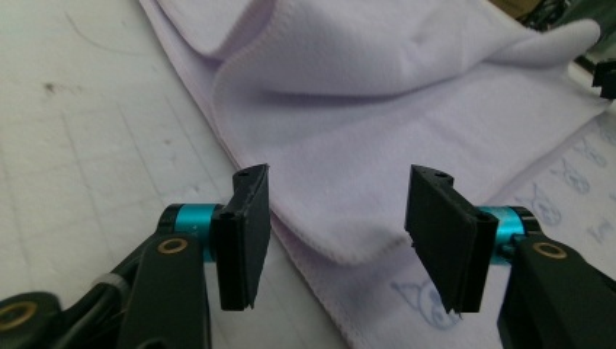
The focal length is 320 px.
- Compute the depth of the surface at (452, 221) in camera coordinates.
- Around 7.7 centimetres.
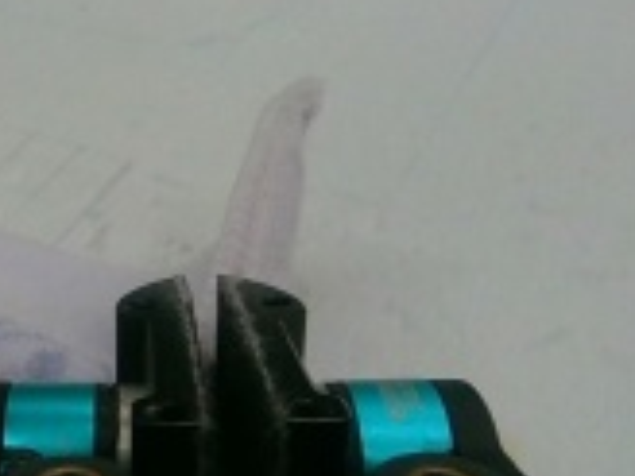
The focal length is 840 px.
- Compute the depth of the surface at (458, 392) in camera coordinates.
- Around 8.9 centimetres.
